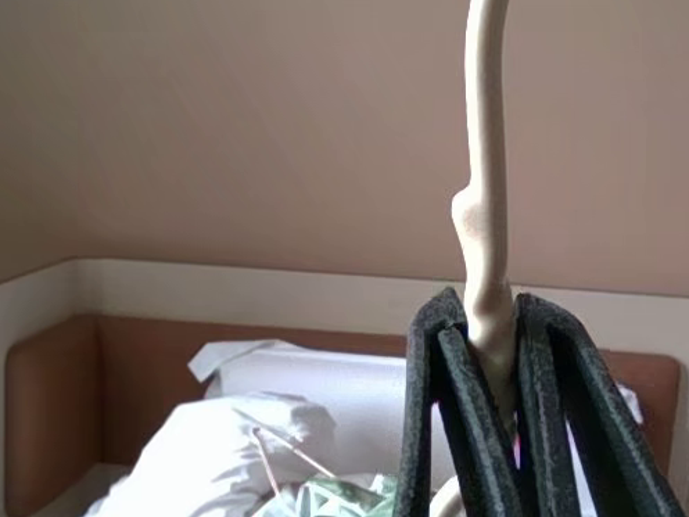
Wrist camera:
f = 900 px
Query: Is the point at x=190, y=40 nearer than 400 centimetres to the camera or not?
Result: yep
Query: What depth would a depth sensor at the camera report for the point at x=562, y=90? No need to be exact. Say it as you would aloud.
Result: one hundred fifty-four centimetres
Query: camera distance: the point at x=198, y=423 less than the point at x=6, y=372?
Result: yep
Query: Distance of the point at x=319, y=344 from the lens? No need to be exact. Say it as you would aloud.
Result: one hundred sixty-one centimetres
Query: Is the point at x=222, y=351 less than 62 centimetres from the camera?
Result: nope
